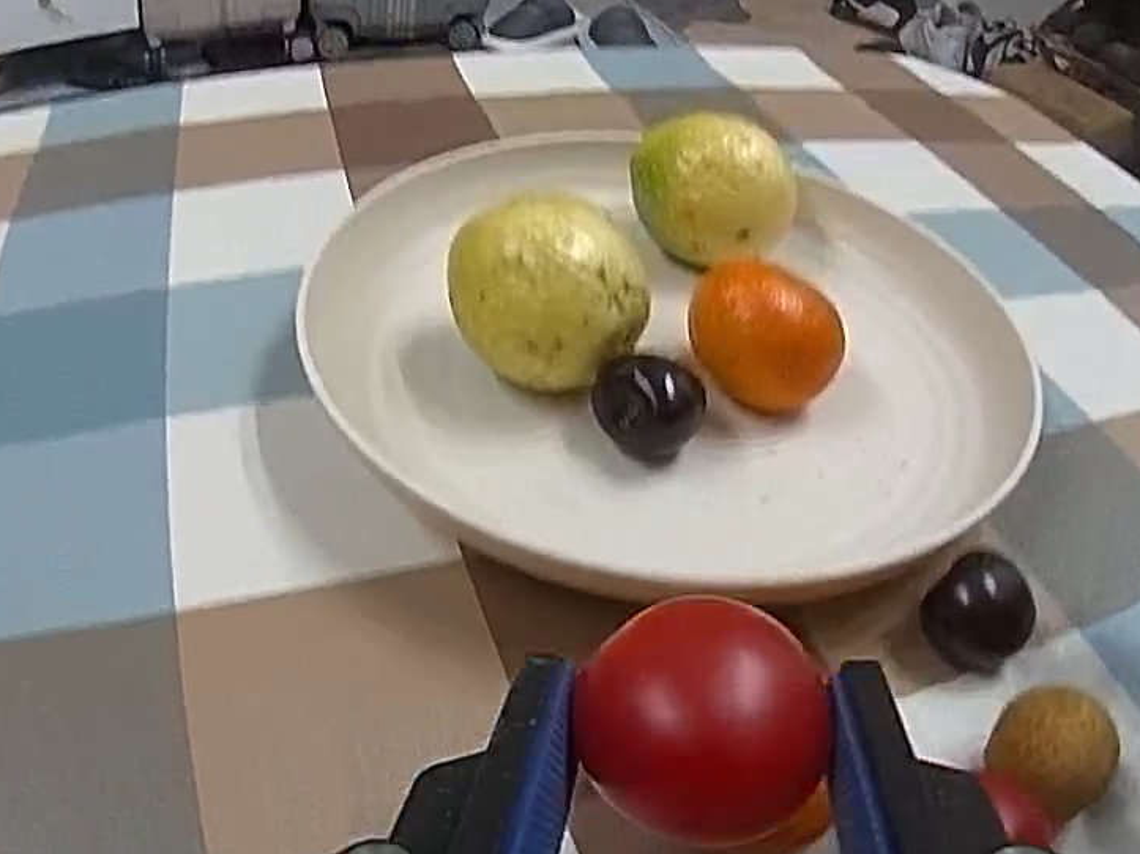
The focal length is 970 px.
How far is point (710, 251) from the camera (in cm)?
33.0
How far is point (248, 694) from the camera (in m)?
0.193
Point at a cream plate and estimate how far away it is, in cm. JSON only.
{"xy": [827, 501], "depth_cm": 26.7}
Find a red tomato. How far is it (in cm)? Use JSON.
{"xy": [705, 708], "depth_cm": 11.5}
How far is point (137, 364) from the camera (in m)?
0.266
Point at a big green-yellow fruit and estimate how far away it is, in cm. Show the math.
Position in the image: (547, 287)
Edge pixels: (486, 212), (604, 362)
Size in the image = sqrt((604 - 486)**2 + (362 - 212)**2) = 191 px
Actual size ~ 5.4 cm
Depth = focal length * actual size / size in the image = 970 * 5.4 / 191 = 27.4 cm
